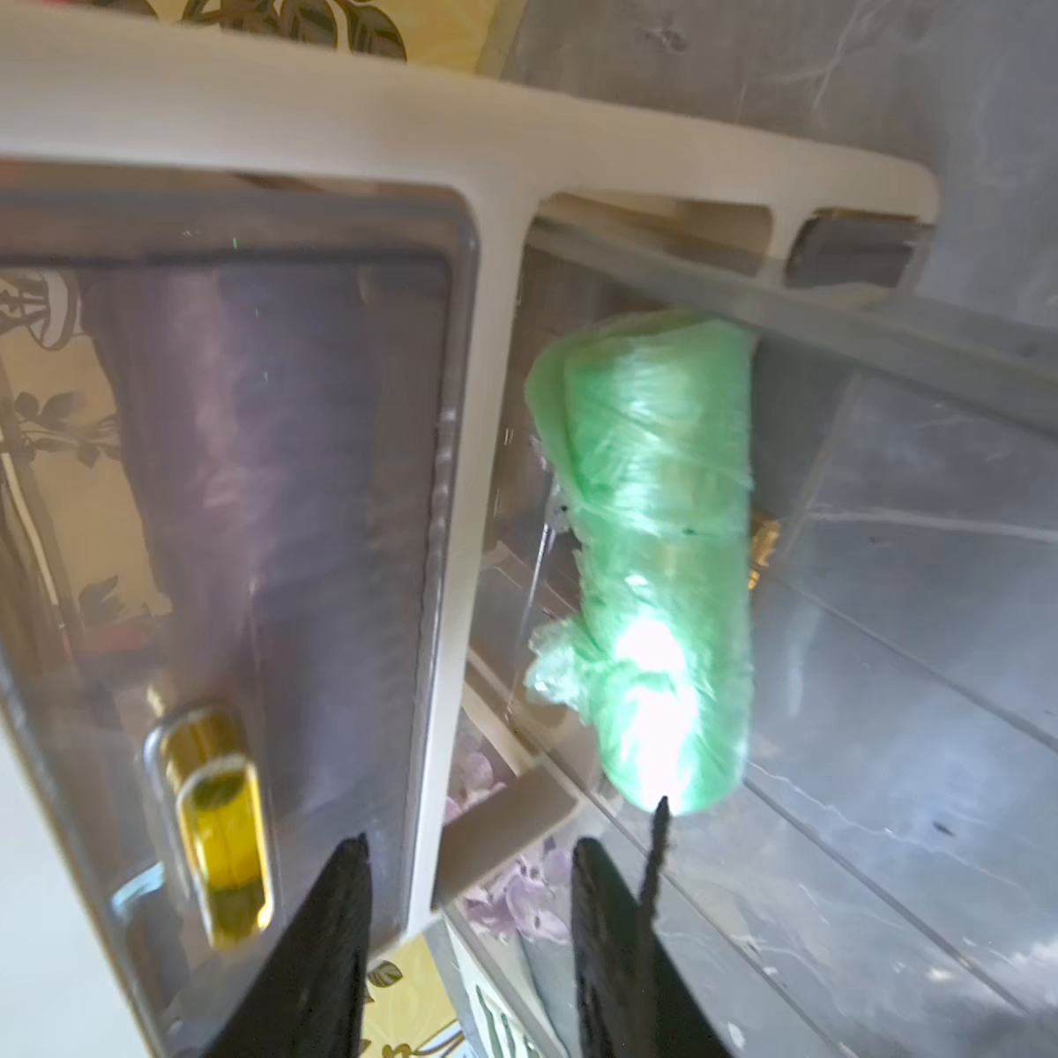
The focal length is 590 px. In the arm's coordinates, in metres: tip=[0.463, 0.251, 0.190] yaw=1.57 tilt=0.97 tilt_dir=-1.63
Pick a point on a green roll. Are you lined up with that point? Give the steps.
Green roll: at (640, 387)
Going straight down, the gripper lands at: (710, 711)
Offset right in the picture ~ -0.022 m
Offset up in the picture ~ 0.062 m
Picture right, in the arm's axes = (cos(yaw), sin(yaw)) = (cos(1.57), sin(1.57)) = (0.001, 1.000)
Picture up, in the arm's axes = (-sin(yaw), cos(yaw)) = (-1.000, 0.001)
Move = offset right * picture right + offset up * picture up = -0.022 * (0.001, 1.000) + 0.062 * (-1.000, 0.001) = (-0.062, -0.022) m
Target = tip + move = (0.463, 0.251) + (-0.062, -0.022) = (0.401, 0.229) m
Length of the move = sqrt((-0.062)**2 + (-0.022)**2) = 0.066 m
Lined up (within 0.02 m)? 0.066 >= 0.02, so no
